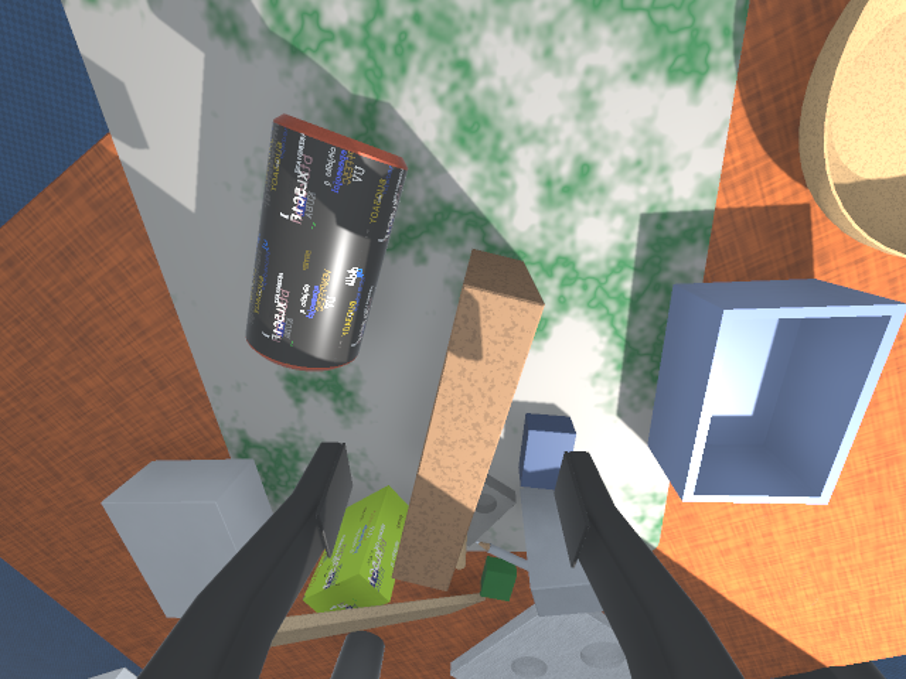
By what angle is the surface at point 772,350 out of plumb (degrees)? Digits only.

90

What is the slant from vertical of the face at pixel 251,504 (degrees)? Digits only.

0

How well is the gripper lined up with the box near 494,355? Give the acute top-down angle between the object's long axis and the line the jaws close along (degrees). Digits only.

79

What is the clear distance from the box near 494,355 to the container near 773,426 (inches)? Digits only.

3.7

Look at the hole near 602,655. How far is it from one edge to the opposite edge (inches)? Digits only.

1.7

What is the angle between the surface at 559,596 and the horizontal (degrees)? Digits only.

0

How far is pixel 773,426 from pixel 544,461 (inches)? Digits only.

6.1

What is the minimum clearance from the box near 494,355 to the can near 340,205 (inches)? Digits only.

1.8

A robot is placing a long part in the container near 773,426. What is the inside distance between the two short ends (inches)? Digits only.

4.4

